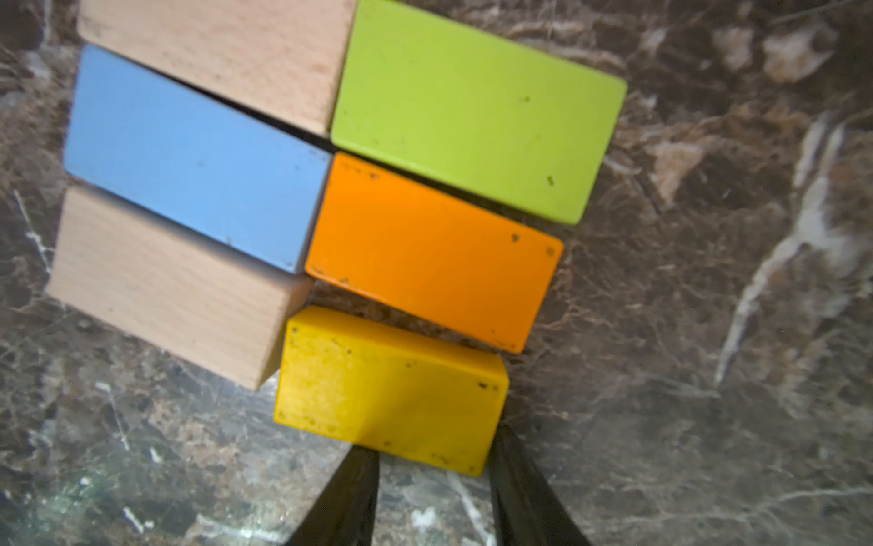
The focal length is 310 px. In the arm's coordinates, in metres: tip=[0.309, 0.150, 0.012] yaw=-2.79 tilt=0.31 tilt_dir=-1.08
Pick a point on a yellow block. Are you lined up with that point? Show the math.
Yellow block: at (392, 392)
Spot straight below the gripper: (436, 445)
Offset right in the image ≈ -0.012 m
Offset up in the image ≈ 0.023 m
Image right, in the arm's axes = (cos(yaw), sin(yaw)) = (cos(-2.79), sin(-2.79)) = (-0.939, -0.344)
Image up, in the arm's axes = (-sin(yaw), cos(yaw)) = (0.344, -0.939)
Move = offset right * image right + offset up * image up = -0.012 * (-0.939, -0.344) + 0.023 * (0.344, -0.939) = (0.019, -0.017) m
Goal = tip + move = (0.309, 0.150) + (0.019, -0.017) = (0.328, 0.133) m
Distance to move = sqrt(0.019^2 + (-0.017)^2) = 0.025 m
Lined up (within 0.02 m)? 0.025 >= 0.02, so no
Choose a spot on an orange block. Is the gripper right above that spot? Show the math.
Orange block: at (434, 255)
Spot straight below the gripper: (436, 445)
Offset right in the image ≈ -0.001 m
Offset up in the image ≈ 0.057 m
Image right, in the arm's axes = (cos(yaw), sin(yaw)) = (cos(-2.79), sin(-2.79)) = (-0.939, -0.344)
Image up, in the arm's axes = (-sin(yaw), cos(yaw)) = (0.344, -0.939)
Move = offset right * image right + offset up * image up = -0.001 * (-0.939, -0.344) + 0.057 * (0.344, -0.939) = (0.021, -0.053) m
Goal = tip + move = (0.309, 0.150) + (0.021, -0.053) = (0.330, 0.097) m
Distance to move = sqrt(0.021^2 + (-0.053)^2) = 0.057 m
Lined up (within 0.02 m)? 0.057 >= 0.02, so no
